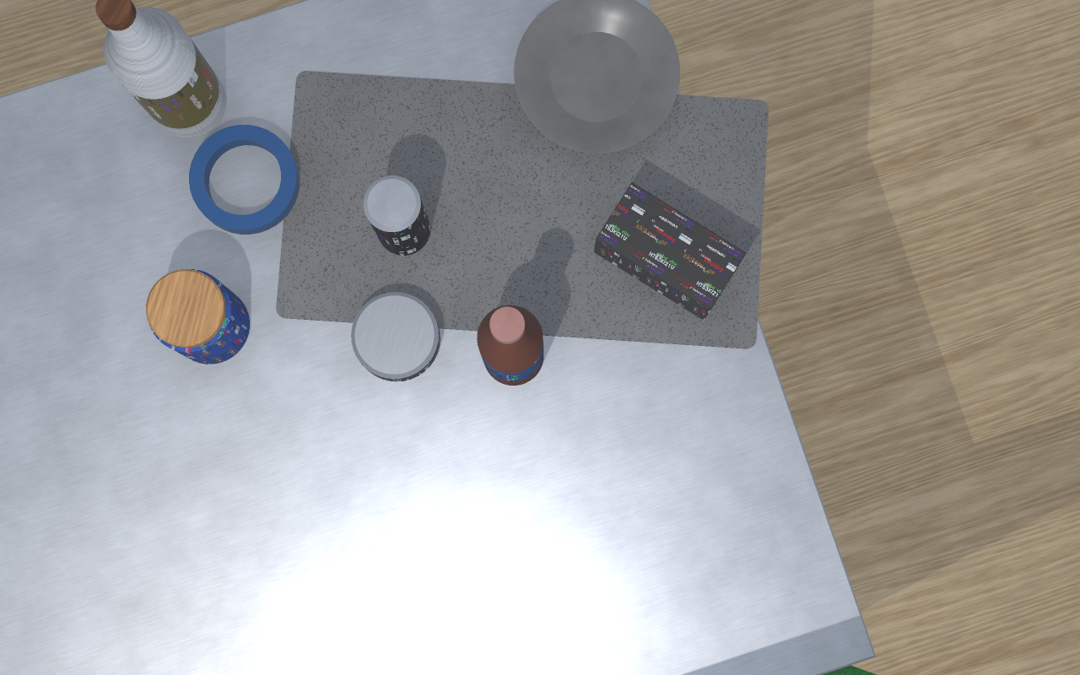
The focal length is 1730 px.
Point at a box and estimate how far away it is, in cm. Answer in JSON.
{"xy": [667, 251], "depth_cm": 164.6}
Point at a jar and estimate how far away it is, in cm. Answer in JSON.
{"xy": [197, 316], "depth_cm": 159.1}
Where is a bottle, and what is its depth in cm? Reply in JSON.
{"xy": [161, 67], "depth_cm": 154.3}
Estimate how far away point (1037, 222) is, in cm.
263.8
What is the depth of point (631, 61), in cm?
174.3
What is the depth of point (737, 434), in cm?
170.1
